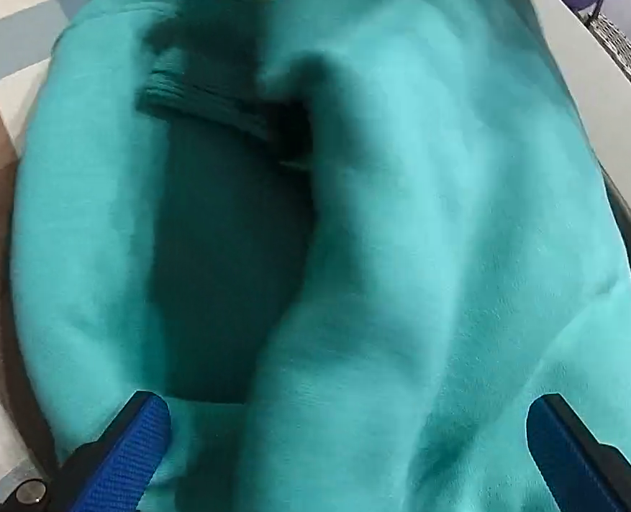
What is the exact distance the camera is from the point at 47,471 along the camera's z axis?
137mm

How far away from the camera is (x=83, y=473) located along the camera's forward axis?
0.236 feet

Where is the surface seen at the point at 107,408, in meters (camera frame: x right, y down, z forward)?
(-0.060, 0.043, 0.112)

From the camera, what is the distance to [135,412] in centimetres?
9.4

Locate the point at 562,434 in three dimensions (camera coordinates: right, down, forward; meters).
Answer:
(0.054, 0.039, 0.081)

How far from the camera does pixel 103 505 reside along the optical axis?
0.072 meters

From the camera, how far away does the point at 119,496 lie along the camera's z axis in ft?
0.259

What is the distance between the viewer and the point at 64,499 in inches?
2.51

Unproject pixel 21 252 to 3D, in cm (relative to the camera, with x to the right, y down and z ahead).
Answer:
(-9.8, -0.2, 12.5)

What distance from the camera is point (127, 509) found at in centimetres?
8.1

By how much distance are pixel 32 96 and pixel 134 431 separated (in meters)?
0.200

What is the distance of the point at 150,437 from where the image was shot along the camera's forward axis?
97 mm

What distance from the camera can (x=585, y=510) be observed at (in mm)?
66
